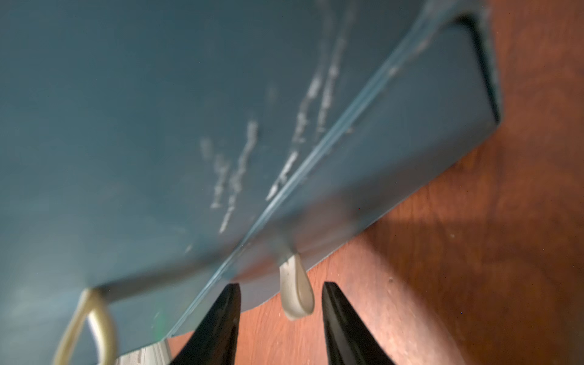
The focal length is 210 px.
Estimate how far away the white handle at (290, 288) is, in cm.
9.5
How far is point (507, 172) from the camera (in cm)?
7.1
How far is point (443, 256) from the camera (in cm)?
8.3
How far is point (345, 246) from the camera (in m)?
0.12
